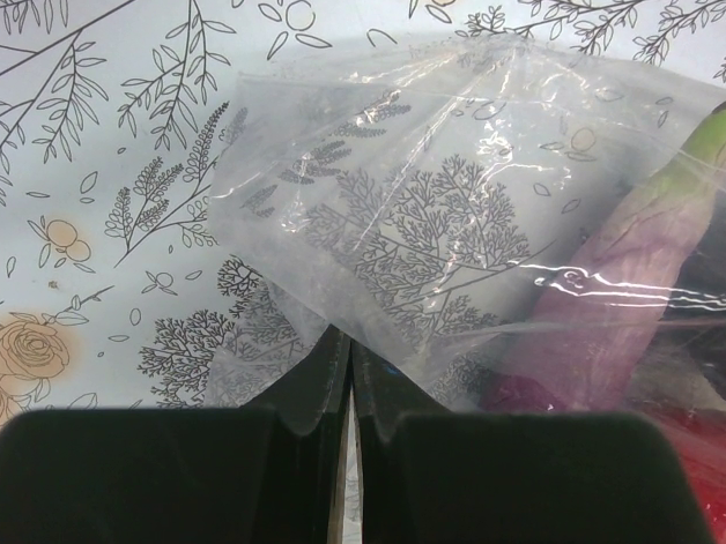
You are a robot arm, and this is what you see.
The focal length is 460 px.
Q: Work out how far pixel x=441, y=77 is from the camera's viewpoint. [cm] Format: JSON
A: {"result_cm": 13.6}
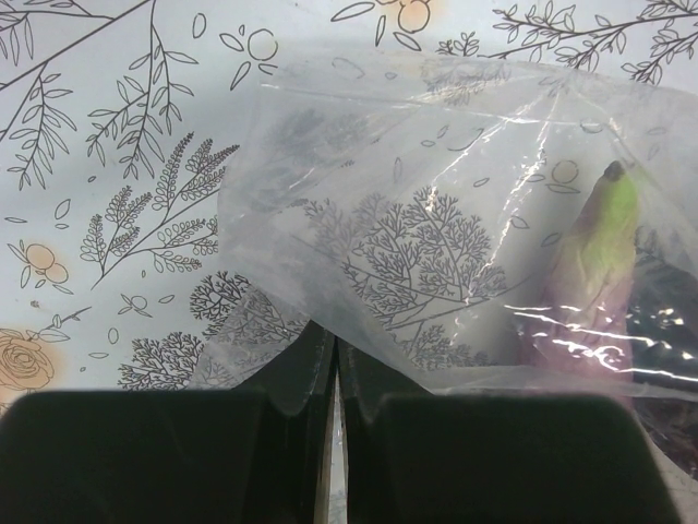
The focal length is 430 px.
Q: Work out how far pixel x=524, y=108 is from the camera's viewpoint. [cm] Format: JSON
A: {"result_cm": 11.9}
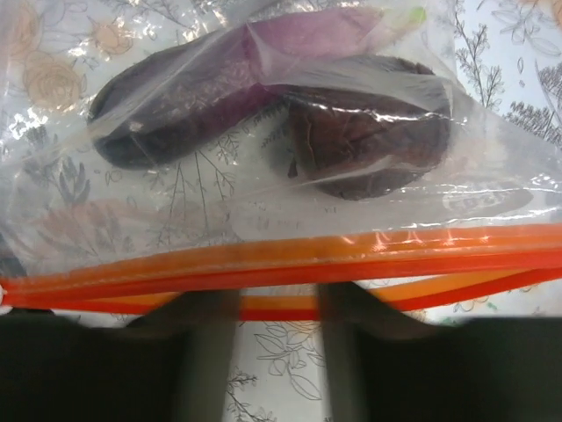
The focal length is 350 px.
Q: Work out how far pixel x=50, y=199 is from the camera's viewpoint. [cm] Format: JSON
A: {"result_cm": 17.4}
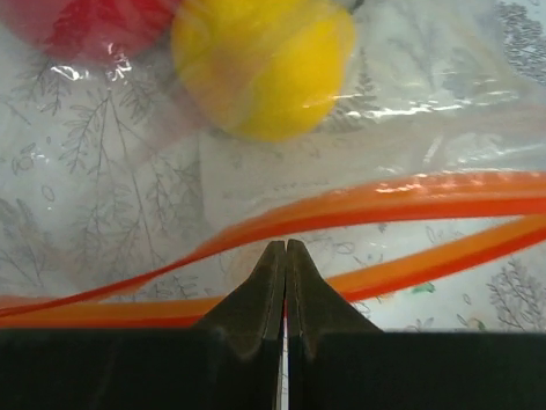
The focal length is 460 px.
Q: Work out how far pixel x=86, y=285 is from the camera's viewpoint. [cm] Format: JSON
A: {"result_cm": 20.2}
